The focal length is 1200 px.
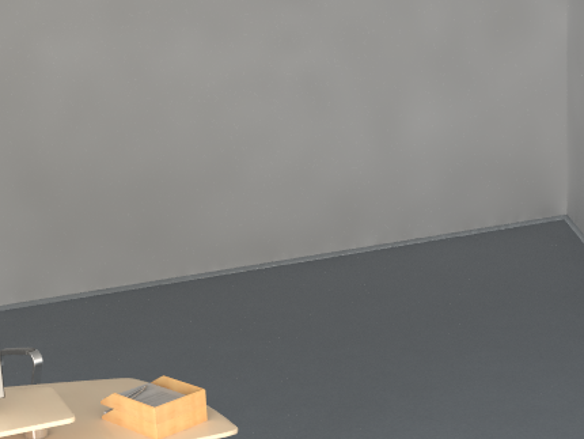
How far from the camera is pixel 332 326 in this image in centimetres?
755

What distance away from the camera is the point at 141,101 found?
334 inches

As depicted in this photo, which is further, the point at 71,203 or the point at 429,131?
the point at 429,131

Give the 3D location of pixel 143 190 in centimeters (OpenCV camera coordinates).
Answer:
(-107, -20, 859)

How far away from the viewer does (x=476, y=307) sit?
780 cm

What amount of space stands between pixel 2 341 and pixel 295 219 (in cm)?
255

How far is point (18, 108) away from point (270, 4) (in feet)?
6.51

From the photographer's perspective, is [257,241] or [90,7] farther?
[257,241]

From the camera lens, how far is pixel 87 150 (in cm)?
837

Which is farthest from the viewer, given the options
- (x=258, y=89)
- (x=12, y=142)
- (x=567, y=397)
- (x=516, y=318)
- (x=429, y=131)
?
(x=429, y=131)

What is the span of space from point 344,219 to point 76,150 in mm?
2186

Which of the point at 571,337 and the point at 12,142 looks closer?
the point at 571,337

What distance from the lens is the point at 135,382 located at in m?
4.56

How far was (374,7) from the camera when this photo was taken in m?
9.09

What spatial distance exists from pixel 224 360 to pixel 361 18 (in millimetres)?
3241

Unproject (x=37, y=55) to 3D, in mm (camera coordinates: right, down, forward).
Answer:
(-1727, -1114, 8111)

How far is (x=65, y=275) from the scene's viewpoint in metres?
8.46

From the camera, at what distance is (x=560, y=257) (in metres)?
8.92

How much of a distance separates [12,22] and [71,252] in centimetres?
164

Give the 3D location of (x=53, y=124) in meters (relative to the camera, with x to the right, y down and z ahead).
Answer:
(-1.64, -0.65, 8.23)

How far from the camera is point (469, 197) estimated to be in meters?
9.74

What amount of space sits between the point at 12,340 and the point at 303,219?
101 inches

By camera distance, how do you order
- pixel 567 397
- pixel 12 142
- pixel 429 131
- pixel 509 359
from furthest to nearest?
pixel 429 131
pixel 12 142
pixel 509 359
pixel 567 397
